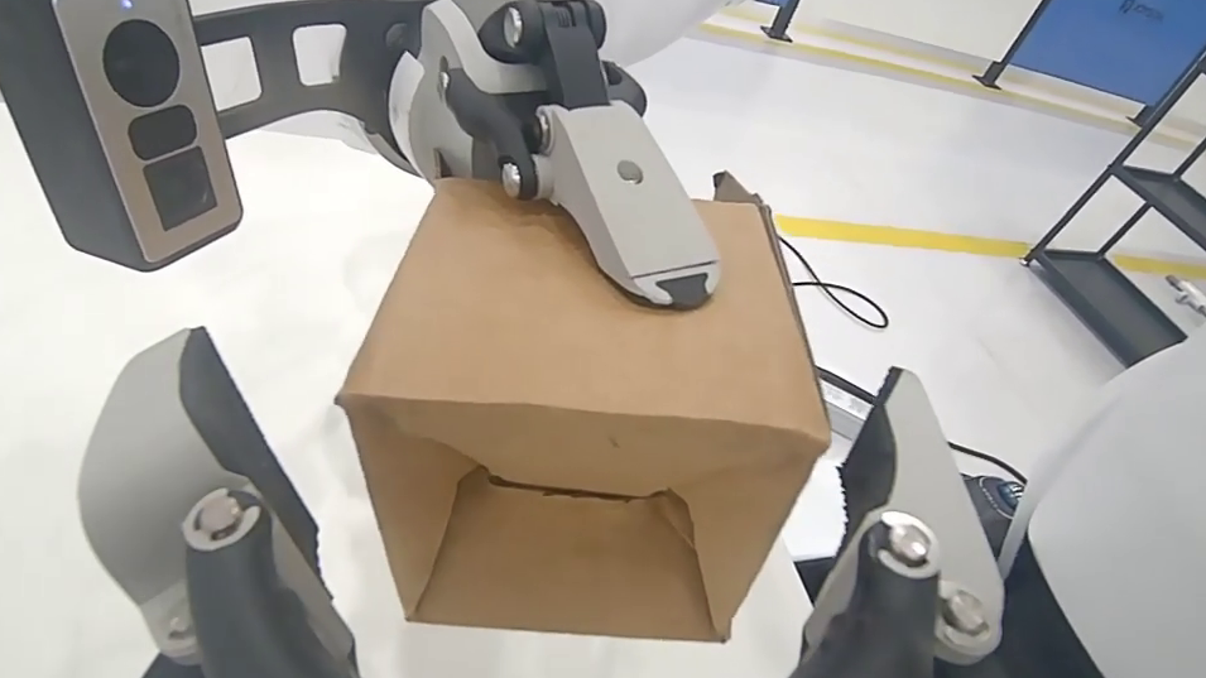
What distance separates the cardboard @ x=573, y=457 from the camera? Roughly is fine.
I'd say 0.11 meters.
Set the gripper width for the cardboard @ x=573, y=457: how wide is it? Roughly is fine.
The cardboard @ x=573, y=457: about 0.08 meters.
